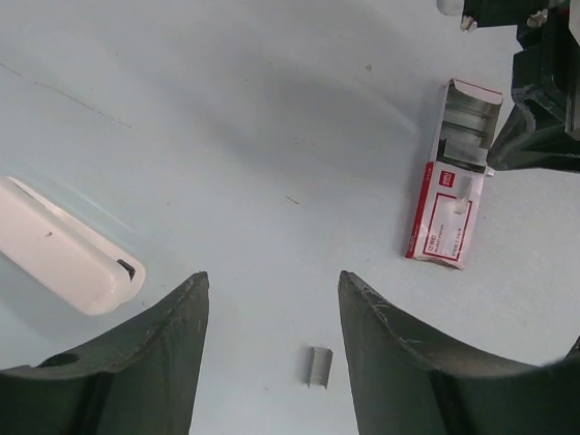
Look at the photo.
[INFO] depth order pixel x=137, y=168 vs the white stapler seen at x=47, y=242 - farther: Pixel x=137, y=168.
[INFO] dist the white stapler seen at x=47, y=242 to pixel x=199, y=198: 0.091 m.
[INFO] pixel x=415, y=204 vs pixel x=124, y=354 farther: Pixel x=415, y=204.
